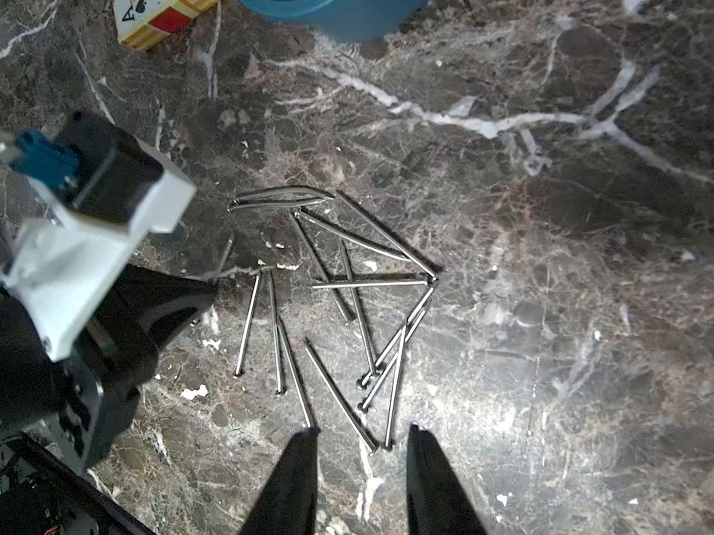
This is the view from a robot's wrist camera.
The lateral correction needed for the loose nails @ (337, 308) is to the left.
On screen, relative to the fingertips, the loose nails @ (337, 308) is higher.
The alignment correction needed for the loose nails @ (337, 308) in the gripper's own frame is 1.3 centimeters to the left and 4.7 centimeters down.
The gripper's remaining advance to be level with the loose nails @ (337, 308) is 11.6 centimeters.
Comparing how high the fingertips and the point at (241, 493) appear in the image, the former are higher.
